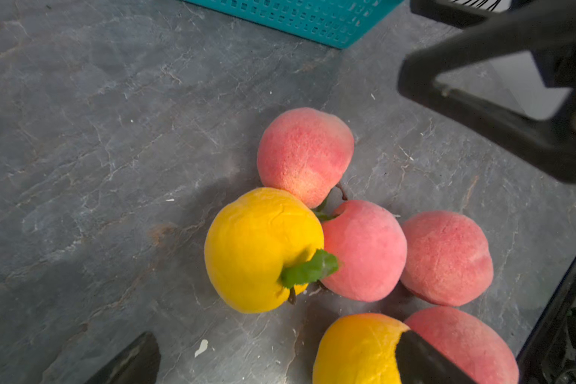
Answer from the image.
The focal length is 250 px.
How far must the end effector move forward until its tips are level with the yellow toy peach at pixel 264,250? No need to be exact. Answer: About 5 cm along the axis.
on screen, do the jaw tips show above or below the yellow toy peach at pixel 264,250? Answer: In the photo, the jaw tips are below the yellow toy peach at pixel 264,250.
